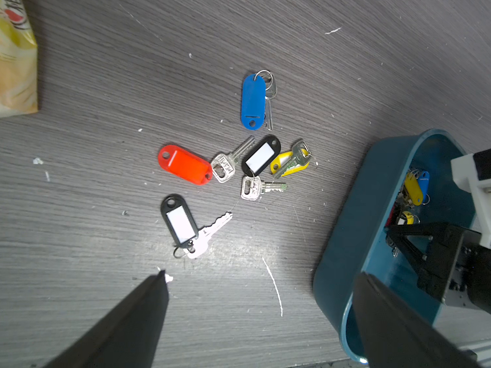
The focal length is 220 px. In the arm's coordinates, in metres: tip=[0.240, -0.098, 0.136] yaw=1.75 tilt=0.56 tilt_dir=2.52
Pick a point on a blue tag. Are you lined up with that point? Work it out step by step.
Blue tag: pixel (254, 88)
Going straight down, the gripper lands at: (201, 210)
Offset right in the image ≈ 0.050 m
Offset up in the image ≈ 0.108 m
Image right, in the arm's axes = (cos(yaw), sin(yaw)) = (cos(1.75), sin(1.75)) = (-0.178, 0.984)
Image up, in the arm's axes = (-sin(yaw), cos(yaw)) = (-0.984, -0.178)
Move = offset right · image right + offset up · image up = 0.050 · (-0.178, 0.984) + 0.108 · (-0.984, -0.178) = (-0.115, 0.030) m
New position = tip + move = (0.240, -0.098) + (-0.115, 0.030) = (0.125, -0.068) m
Distance to move = √((-0.115)² + 0.030²) = 0.119 m
Lined up (within 0.02 m)? 0.119 ≥ 0.02, so no
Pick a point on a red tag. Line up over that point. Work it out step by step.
Red tag: pixel (179, 162)
Going straight down, the gripper lands at: (201, 210)
Offset right in the image ≈ -0.018 m
Offset up in the image ≈ 0.045 m
Image right, in the arm's axes = (cos(yaw), sin(yaw)) = (cos(1.75), sin(1.75)) = (-0.178, 0.984)
Image up, in the arm's axes = (-sin(yaw), cos(yaw)) = (-0.984, -0.178)
Move = offset right · image right + offset up · image up = -0.018 · (-0.178, 0.984) + 0.045 · (-0.984, -0.178) = (-0.041, -0.026) m
New position = tip + move = (0.240, -0.098) + (-0.041, -0.026) = (0.199, -0.124) m
Distance to move = √((-0.041)² + (-0.026)²) = 0.049 m
Already lined up (within 0.02 m)? 0.049 ≥ 0.02, so no
